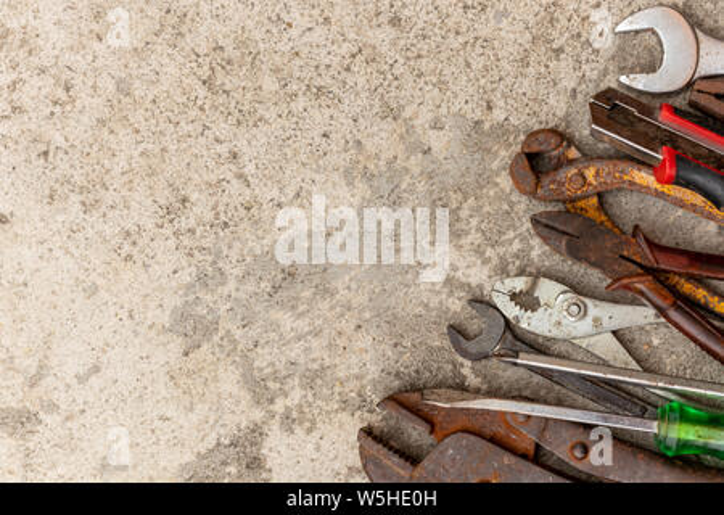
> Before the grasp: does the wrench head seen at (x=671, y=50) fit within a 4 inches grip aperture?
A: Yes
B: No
A
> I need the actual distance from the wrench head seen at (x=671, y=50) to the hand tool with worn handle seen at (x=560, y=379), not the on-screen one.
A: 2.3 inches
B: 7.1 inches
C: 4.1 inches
B
